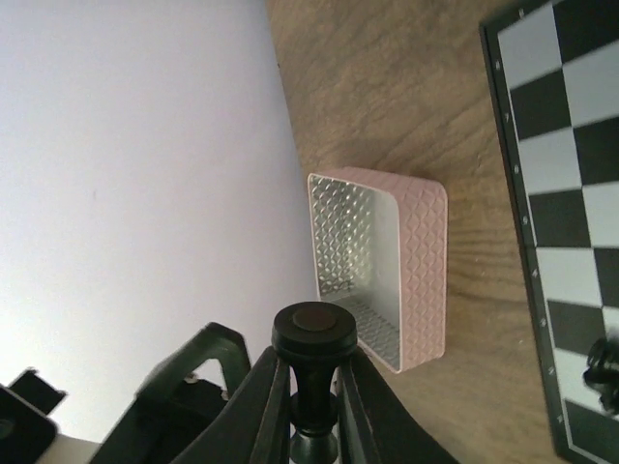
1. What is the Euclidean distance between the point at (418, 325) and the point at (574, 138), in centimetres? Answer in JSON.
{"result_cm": 19.3}
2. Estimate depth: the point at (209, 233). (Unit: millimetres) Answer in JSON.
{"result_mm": 599}
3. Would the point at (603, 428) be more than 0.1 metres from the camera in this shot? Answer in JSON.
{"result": true}
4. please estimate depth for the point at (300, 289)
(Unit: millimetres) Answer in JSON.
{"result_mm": 643}
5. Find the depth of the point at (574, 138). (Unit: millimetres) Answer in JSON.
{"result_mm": 195}
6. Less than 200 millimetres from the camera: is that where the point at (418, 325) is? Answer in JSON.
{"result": false}
